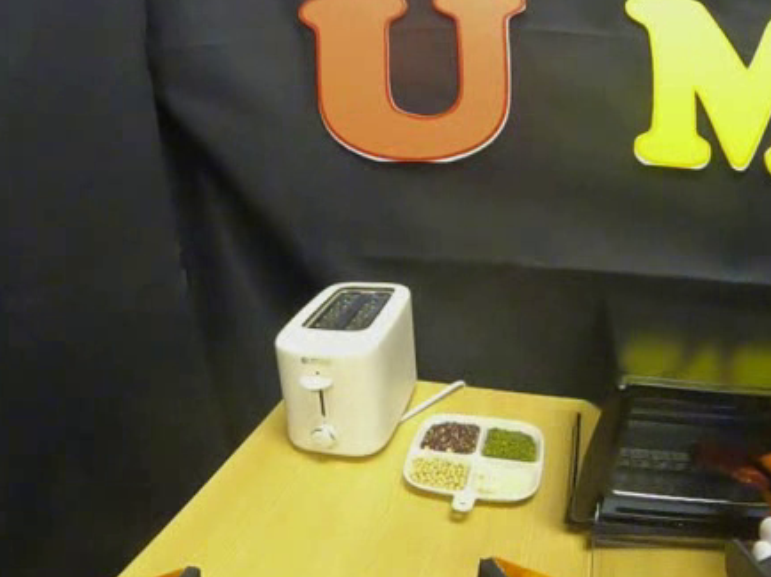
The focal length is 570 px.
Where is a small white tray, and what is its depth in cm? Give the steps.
Pixel: (448, 471)
Endpoints: (405, 458), (541, 471)
Span in pixels = √((541 - 405)² + (471 - 458)²) = 137 px
Physical span ≈ 14.5 cm
Depth = focal length × physical span / span in pixels = 570 × 14.5 / 137 = 60.3 cm
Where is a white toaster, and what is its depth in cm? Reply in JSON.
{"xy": [345, 341], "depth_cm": 57.0}
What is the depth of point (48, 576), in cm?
72.1
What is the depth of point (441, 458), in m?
0.581
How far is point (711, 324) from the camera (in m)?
0.491
